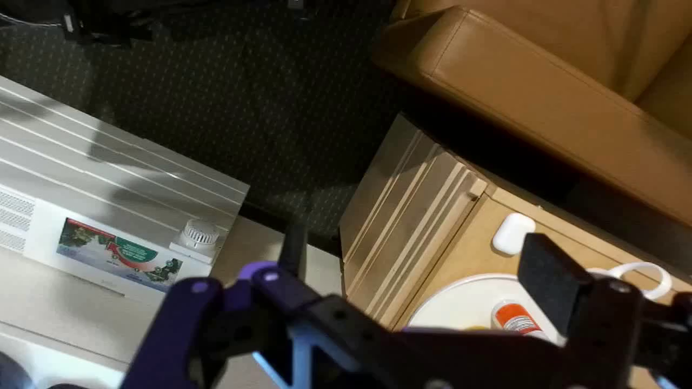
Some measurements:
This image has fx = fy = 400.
Along the camera's viewing axis, point (381, 205) is 0.948 meters out.
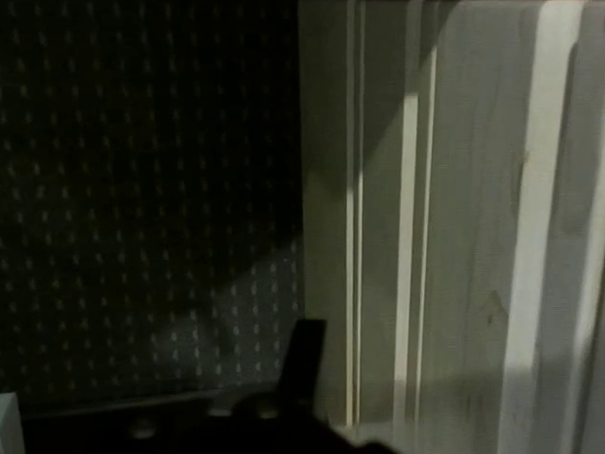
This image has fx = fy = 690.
Along the camera's viewing axis, point (337, 171) is 0.549 meters out.
